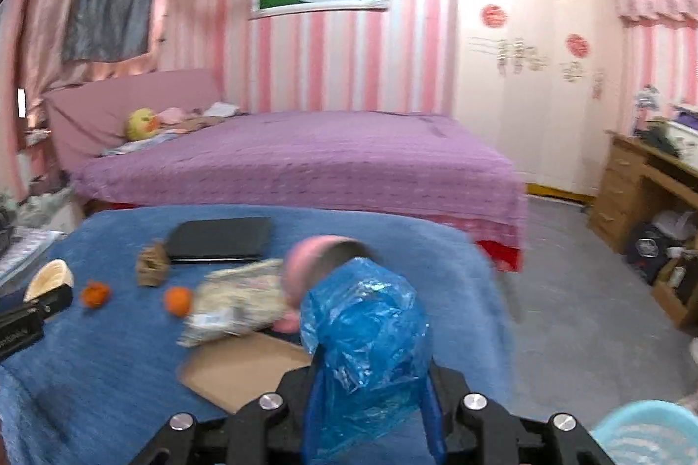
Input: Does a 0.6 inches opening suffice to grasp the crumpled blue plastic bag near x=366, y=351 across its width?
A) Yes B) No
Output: B
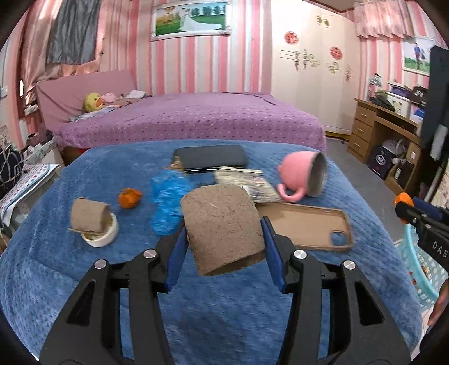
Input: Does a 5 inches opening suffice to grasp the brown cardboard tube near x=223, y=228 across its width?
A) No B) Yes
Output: B
